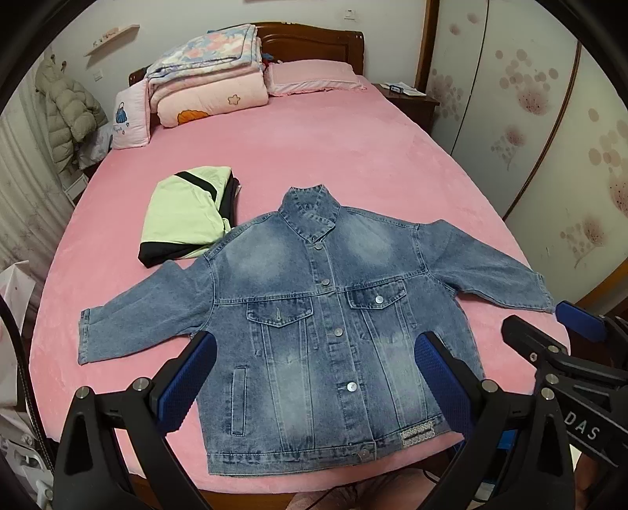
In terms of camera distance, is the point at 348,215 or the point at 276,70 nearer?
the point at 348,215

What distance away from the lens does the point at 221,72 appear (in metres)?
0.873

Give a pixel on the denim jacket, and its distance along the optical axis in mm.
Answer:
[325,314], 465 mm

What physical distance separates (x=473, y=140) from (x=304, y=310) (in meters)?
1.705

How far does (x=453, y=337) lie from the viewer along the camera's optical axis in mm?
413

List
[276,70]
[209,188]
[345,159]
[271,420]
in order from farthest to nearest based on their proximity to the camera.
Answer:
[276,70]
[345,159]
[209,188]
[271,420]

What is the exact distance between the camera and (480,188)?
4.389 ft

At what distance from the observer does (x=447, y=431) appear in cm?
31.5

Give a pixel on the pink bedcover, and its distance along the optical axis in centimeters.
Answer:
[353, 165], 75.1 centimeters

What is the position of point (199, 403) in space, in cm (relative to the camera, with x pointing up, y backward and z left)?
(-24.4, -35.0, 20.4)

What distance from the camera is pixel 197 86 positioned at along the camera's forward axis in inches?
35.32

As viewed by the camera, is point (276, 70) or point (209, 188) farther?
point (276, 70)

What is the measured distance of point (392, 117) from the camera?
39.77 inches

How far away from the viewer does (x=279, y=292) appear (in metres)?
0.491

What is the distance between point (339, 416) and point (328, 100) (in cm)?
142.2

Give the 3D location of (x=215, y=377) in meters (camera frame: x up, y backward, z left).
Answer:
(-0.200, -0.379, 0.176)

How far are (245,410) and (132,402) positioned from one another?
361 mm

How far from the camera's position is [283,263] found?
53.3cm

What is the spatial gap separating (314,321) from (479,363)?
35.3 centimetres
